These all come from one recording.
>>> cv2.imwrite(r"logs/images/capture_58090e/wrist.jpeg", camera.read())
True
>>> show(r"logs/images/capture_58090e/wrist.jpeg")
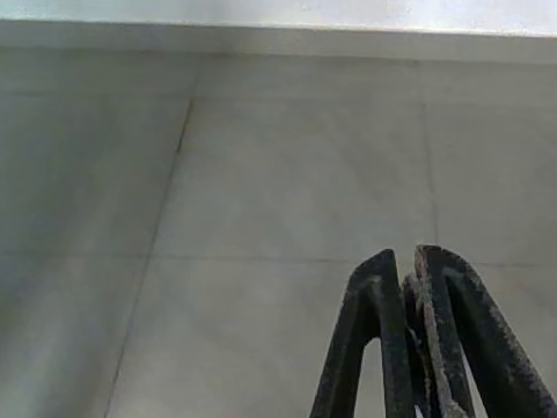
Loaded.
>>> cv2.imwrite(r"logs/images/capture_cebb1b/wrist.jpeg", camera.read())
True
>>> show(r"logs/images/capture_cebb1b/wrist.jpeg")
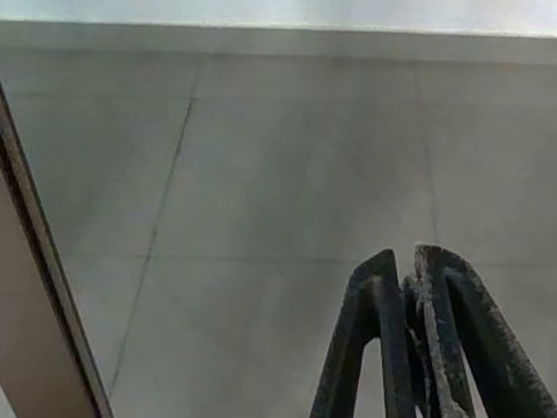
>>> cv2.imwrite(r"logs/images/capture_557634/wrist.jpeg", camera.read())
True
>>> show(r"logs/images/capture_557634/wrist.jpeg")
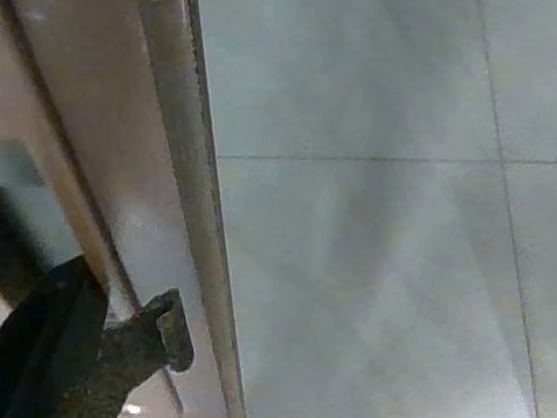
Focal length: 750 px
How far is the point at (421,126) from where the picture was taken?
Close to 141 cm.
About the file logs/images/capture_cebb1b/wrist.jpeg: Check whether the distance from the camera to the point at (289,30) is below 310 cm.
Yep.
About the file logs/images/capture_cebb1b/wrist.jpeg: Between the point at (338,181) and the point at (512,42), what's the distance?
Somewhere around 70 cm.
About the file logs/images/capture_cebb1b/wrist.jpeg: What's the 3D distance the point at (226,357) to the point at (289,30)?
Just about 107 cm.
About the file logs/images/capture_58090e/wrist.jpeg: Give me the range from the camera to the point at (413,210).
161 cm from the camera.
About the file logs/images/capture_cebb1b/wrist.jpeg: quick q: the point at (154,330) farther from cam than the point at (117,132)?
Nope.
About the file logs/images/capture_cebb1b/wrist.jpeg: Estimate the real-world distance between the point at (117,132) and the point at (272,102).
roughly 38 cm
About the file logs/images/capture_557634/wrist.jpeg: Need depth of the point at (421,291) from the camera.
The camera is 127 cm from the point at (421,291).
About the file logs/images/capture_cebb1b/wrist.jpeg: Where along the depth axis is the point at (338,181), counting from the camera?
It's 169 cm away.
